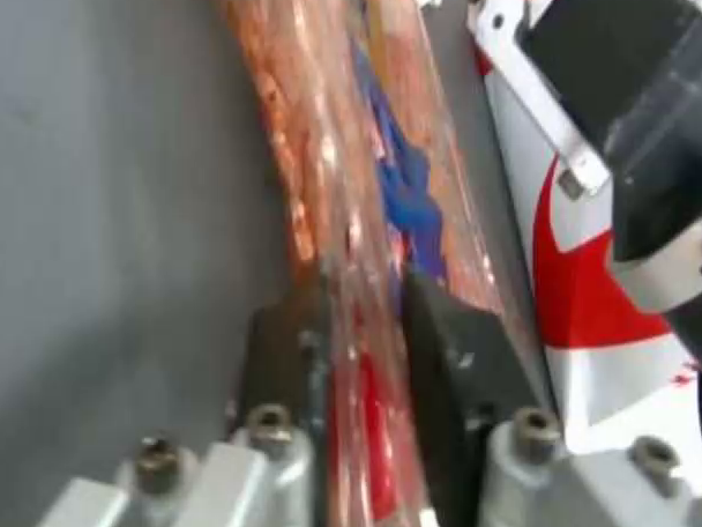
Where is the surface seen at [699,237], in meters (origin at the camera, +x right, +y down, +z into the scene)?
(0.084, -0.005, 0.141)

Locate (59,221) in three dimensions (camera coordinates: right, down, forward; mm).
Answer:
(-54, -6, 101)

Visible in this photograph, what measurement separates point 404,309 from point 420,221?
0.028m

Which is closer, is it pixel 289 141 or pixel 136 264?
pixel 136 264

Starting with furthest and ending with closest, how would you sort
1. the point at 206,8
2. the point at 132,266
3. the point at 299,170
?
1. the point at 206,8
2. the point at 299,170
3. the point at 132,266

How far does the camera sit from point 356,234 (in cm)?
12.5

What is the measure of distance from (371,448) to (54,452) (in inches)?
2.43

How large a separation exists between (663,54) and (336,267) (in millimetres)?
78

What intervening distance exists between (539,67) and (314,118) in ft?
0.187

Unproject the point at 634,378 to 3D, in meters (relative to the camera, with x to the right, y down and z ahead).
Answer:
(0.153, 0.047, 0.312)

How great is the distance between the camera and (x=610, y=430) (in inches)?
12.57

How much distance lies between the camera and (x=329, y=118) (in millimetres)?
129

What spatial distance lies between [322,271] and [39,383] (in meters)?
0.059

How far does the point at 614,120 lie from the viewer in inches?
5.13

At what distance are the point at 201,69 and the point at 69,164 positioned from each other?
0.052 m

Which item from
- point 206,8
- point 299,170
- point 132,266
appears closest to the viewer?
point 132,266

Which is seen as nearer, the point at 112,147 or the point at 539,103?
the point at 112,147

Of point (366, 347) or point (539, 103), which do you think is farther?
point (539, 103)

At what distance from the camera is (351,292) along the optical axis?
0.123 meters

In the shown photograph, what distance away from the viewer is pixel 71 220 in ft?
0.339

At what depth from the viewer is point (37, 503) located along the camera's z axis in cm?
8.3

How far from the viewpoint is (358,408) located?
0.392ft

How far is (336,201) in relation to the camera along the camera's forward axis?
0.416 ft
